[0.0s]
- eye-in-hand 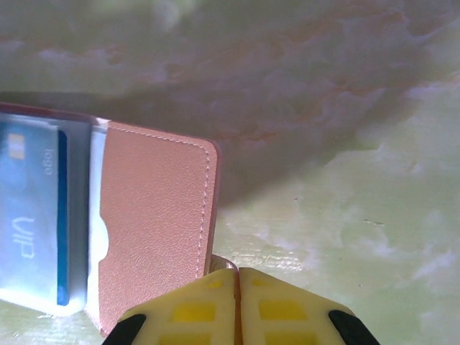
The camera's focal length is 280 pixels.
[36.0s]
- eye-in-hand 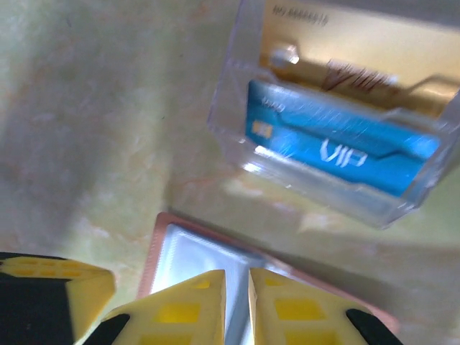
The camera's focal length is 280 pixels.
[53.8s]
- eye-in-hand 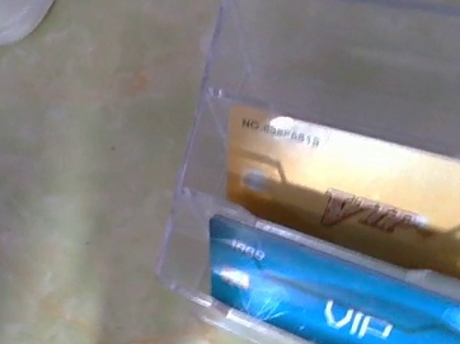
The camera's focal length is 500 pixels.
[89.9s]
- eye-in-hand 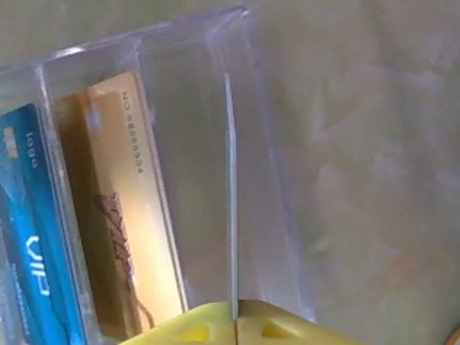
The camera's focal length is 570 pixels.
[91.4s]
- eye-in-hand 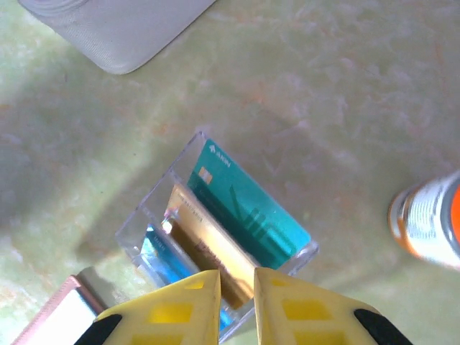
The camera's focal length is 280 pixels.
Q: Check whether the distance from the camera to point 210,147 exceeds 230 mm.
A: No.
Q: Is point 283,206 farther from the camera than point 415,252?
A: Yes.
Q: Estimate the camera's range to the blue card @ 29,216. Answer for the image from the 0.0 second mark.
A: Approximately 128 mm.
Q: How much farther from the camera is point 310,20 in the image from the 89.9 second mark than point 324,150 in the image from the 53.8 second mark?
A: 64 mm.
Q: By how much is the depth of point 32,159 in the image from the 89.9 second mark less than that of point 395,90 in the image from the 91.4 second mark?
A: 34 mm.
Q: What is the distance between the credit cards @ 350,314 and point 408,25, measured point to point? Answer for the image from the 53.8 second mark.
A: Approximately 112 mm.
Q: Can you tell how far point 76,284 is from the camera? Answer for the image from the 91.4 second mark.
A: Approximately 246 mm.
